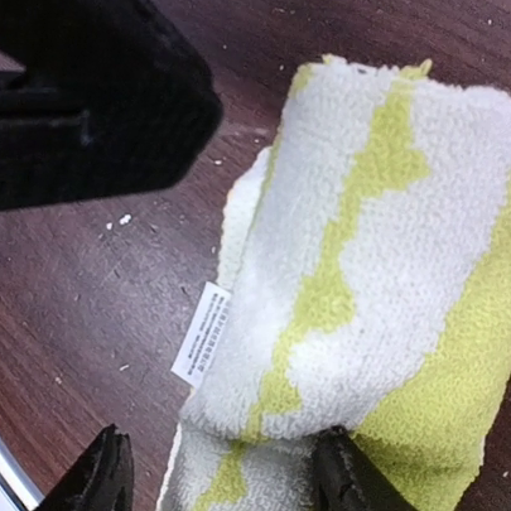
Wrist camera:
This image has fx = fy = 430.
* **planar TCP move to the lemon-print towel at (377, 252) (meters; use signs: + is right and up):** [0.024, 0.056]
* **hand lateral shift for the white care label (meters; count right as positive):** -0.008
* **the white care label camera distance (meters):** 0.130
